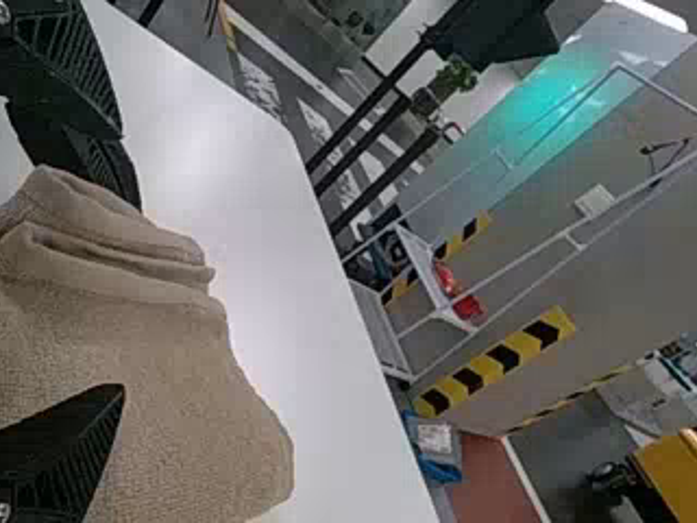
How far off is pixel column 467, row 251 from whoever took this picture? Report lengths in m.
2.42 meters
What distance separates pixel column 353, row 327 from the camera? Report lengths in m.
0.56 meters
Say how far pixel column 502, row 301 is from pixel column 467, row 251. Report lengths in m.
0.36 meters
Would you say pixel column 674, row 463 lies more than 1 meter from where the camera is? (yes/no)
yes
